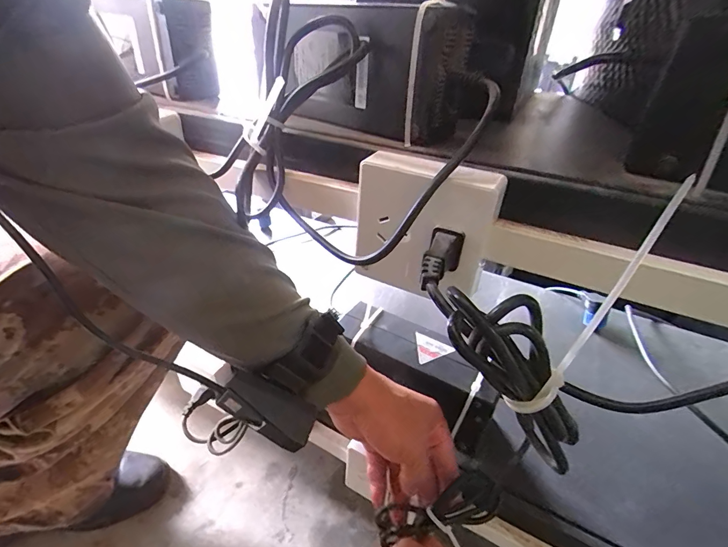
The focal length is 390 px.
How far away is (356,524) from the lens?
49.8cm

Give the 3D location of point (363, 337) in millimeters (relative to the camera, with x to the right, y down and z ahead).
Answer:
(-1, 68, 407)

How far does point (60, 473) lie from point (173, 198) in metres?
0.372

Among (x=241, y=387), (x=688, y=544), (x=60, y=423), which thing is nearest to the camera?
(x=241, y=387)

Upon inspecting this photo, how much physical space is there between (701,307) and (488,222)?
112 millimetres

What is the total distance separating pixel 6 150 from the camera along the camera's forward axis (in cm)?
18.8

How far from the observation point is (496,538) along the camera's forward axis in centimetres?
37.3

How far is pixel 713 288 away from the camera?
0.196 m

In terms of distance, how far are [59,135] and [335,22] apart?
0.181 metres

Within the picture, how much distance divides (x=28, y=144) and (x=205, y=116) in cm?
15.6

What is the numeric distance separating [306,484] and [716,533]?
44.2 cm

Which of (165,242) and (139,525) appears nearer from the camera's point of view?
(165,242)

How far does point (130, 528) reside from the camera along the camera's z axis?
46.9cm

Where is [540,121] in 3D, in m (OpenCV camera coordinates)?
(0.176, -0.152, 0.400)

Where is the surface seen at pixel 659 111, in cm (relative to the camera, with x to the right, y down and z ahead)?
(24.0, -13.1, 32.8)

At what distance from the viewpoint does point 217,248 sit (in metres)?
0.248

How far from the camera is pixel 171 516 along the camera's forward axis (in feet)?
1.605

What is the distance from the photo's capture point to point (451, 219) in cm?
23.5

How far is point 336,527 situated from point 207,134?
49.3 cm

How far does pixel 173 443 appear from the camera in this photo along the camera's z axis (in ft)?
1.870

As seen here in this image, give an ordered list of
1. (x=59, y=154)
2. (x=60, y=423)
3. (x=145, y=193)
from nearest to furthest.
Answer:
(x=59, y=154), (x=145, y=193), (x=60, y=423)

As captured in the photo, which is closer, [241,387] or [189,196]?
[189,196]
